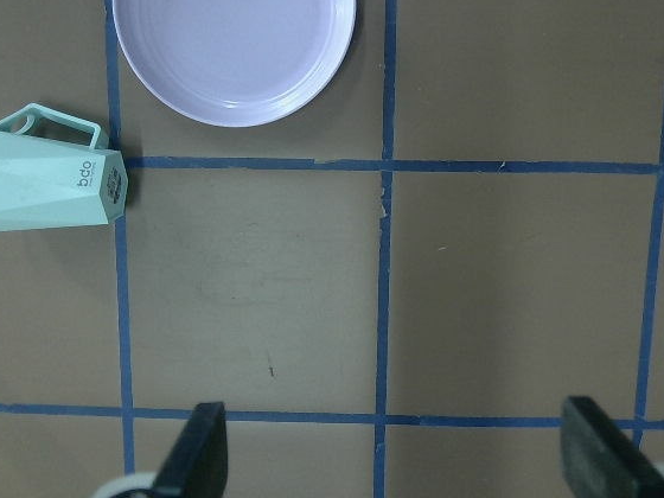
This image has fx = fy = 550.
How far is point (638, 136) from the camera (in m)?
0.477
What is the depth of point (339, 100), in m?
0.481
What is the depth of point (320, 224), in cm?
49.7
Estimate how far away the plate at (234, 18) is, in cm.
45.4
